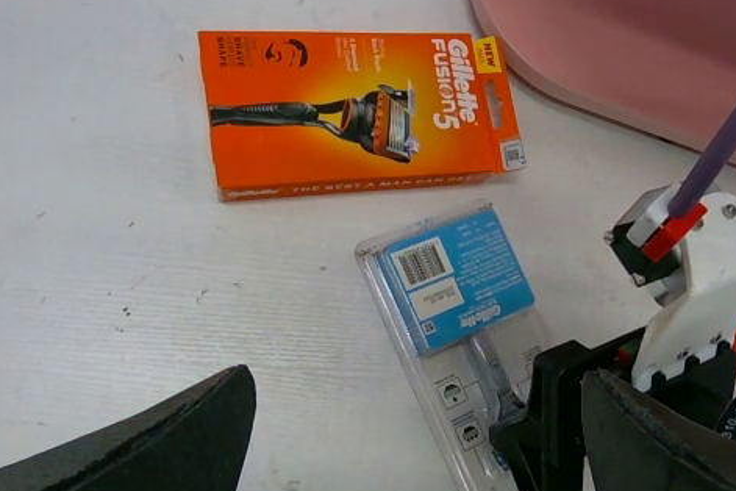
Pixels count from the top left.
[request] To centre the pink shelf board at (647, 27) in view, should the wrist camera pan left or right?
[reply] right
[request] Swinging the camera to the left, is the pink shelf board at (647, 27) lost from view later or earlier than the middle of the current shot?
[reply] earlier
